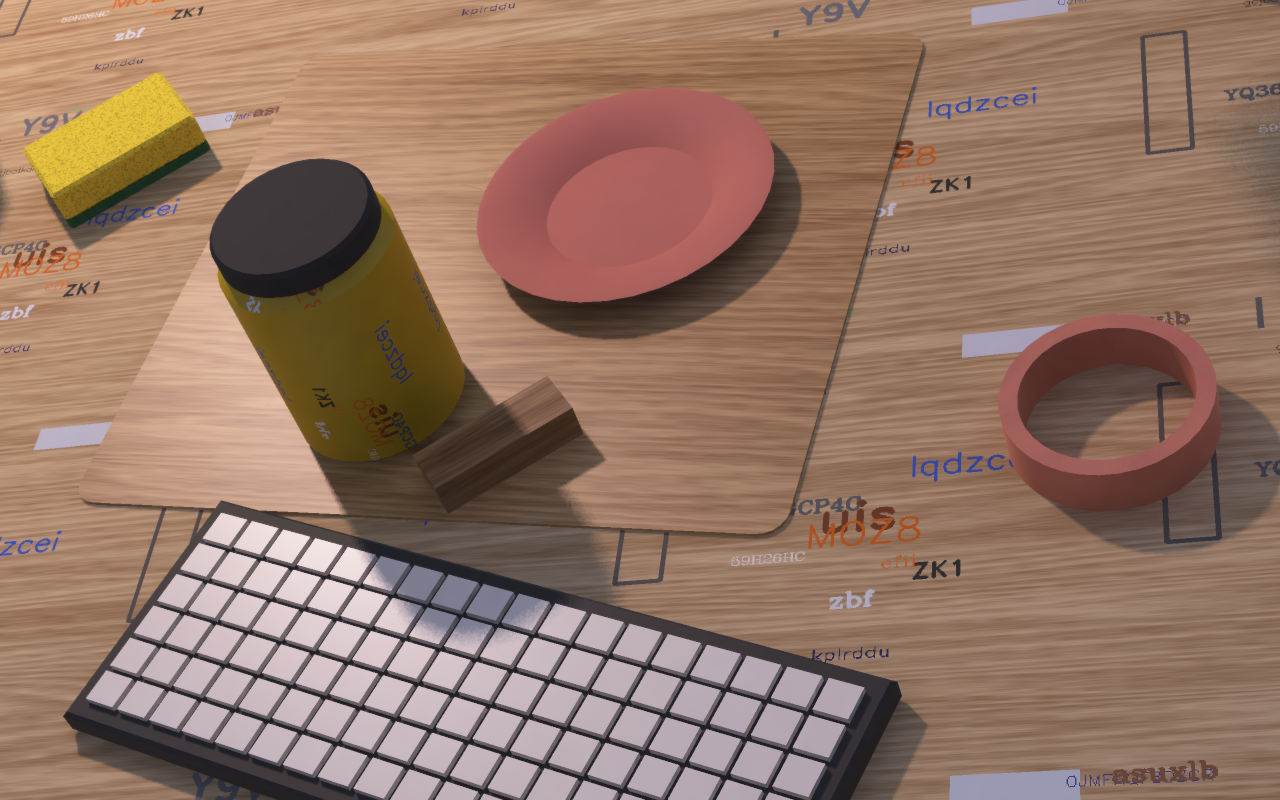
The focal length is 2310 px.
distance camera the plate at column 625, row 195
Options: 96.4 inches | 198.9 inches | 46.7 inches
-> 46.7 inches
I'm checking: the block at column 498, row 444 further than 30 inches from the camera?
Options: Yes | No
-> Yes
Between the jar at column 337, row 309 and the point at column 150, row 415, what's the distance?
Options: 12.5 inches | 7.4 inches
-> 7.4 inches
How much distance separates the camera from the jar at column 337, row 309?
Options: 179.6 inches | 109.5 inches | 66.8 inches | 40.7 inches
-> 40.7 inches
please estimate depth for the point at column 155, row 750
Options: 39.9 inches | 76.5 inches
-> 39.9 inches
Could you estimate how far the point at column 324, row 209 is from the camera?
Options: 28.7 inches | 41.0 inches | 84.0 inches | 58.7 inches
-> 41.0 inches
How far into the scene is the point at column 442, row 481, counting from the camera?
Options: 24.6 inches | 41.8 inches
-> 41.8 inches
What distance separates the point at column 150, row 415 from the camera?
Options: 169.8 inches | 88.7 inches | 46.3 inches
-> 46.3 inches
